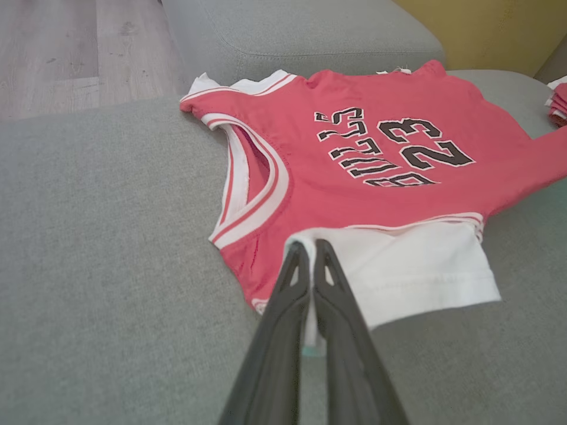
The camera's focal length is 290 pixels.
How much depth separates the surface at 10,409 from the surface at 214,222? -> Approx. 0.080 m
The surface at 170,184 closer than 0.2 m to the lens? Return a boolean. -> False
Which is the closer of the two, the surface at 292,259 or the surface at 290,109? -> The surface at 292,259
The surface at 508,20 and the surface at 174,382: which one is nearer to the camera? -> The surface at 174,382
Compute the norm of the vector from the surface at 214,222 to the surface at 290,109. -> Approx. 0.173 m
